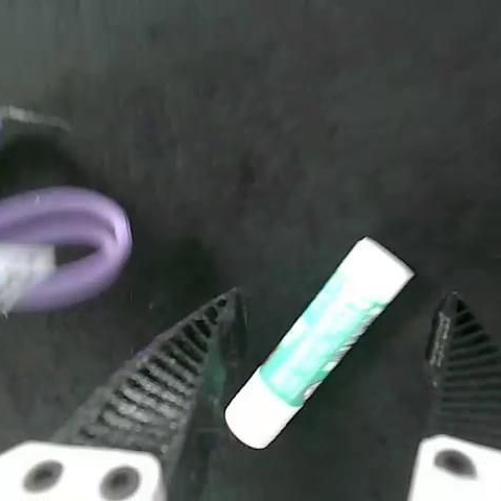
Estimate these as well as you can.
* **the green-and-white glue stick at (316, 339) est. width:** 2 cm.
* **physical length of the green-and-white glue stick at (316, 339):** 8 cm.
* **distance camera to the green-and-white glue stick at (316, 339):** 16 cm.
